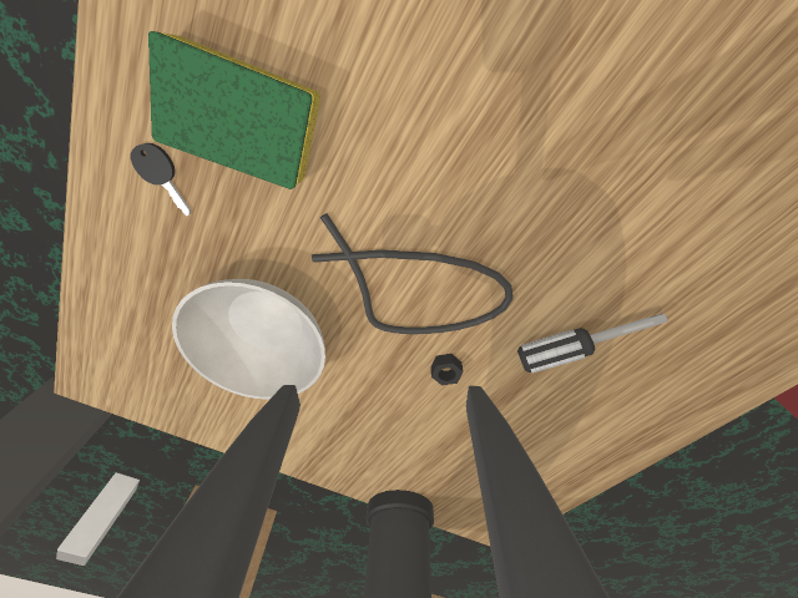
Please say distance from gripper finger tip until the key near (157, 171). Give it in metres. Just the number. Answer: 0.228
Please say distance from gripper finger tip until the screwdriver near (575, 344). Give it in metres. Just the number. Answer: 0.209
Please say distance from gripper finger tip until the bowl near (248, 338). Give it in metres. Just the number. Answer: 0.223
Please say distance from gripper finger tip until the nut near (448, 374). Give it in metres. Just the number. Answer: 0.202
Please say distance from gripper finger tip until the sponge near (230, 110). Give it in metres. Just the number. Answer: 0.180
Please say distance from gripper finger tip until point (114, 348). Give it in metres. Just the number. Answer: 0.335
